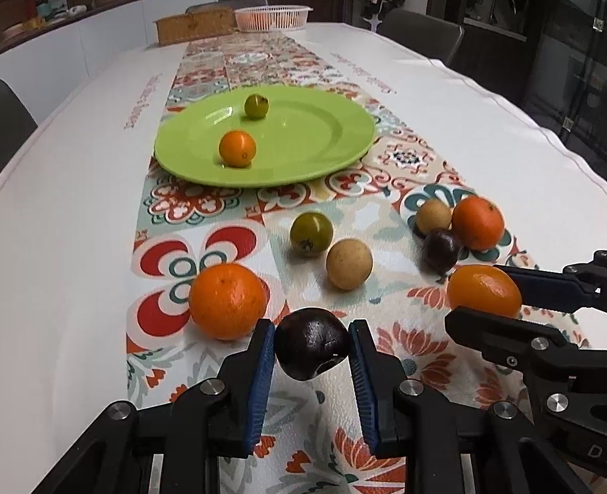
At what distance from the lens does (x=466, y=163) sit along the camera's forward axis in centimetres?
28.9

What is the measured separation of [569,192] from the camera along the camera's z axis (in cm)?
27.1

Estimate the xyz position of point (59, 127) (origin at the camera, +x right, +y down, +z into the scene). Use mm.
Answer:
(-425, -208, 397)

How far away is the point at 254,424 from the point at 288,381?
0.078 metres

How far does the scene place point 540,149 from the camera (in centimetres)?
33.8

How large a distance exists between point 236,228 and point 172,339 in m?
0.091

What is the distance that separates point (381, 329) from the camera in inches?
6.56

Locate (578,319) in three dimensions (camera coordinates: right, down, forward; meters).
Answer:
(0.200, 0.052, 0.160)

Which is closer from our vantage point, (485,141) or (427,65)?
(485,141)

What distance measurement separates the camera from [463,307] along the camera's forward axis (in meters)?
0.122

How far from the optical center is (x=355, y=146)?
0.264 m

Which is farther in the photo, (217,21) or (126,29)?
(126,29)

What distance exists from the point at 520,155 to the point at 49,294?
0.505 m

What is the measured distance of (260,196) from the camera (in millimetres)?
244

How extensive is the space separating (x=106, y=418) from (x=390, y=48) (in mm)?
883

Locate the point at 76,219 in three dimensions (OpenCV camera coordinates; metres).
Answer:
(-0.206, -0.025, 0.231)

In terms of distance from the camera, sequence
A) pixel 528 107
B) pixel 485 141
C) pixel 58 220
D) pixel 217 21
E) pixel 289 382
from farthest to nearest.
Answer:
pixel 528 107 → pixel 217 21 → pixel 485 141 → pixel 58 220 → pixel 289 382

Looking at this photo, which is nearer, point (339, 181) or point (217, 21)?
point (339, 181)

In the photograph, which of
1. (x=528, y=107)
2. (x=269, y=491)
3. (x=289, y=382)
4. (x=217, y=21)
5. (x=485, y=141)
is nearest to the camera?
(x=269, y=491)

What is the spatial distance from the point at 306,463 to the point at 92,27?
2.203m

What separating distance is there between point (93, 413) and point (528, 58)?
5.704 ft

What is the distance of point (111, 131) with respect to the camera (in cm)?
35.0

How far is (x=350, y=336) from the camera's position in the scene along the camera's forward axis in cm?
11.5
